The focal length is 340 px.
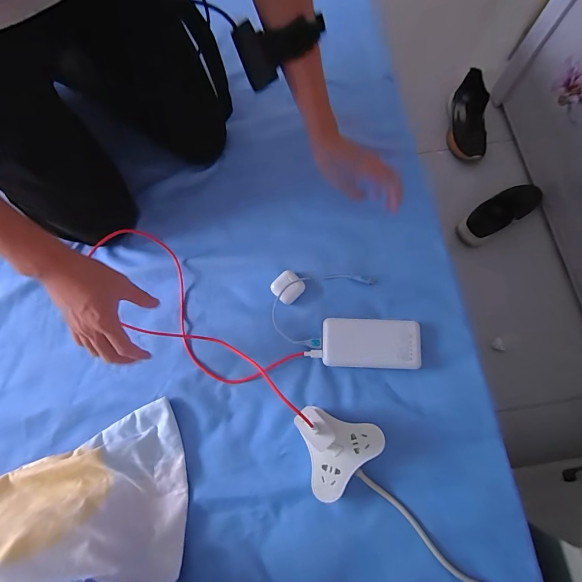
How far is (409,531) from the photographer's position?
0.431 meters

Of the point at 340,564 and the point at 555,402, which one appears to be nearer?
the point at 340,564

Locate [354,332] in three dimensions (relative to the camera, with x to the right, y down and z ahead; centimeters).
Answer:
(9.4, 6.1, 50.5)

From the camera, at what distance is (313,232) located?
0.552m

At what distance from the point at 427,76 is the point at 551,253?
139.7cm

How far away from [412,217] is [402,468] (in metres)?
0.359

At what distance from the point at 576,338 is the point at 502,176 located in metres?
0.571

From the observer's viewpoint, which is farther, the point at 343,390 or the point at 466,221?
the point at 466,221

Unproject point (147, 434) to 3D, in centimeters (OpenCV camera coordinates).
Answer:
(-19.9, 19.8, 47.5)

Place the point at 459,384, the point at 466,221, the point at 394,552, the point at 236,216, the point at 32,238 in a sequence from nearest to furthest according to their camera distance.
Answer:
the point at 32,238
the point at 394,552
the point at 459,384
the point at 236,216
the point at 466,221

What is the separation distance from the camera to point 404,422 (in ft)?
1.571

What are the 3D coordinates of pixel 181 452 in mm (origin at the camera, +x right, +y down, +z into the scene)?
(-149, 220, 469)

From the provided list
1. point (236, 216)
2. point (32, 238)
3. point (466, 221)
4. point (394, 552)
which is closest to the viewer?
point (32, 238)

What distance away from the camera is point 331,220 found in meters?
0.552

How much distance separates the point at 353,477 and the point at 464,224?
0.823 m

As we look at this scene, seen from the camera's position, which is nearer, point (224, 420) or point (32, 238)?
point (32, 238)

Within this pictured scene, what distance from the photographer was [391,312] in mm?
518

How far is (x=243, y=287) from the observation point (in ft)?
1.780

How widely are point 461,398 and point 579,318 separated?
79.5cm

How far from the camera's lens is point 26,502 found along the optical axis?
0.430 m

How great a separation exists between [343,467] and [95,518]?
0.303 metres

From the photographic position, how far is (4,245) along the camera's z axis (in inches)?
13.62

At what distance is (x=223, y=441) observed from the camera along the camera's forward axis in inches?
18.89
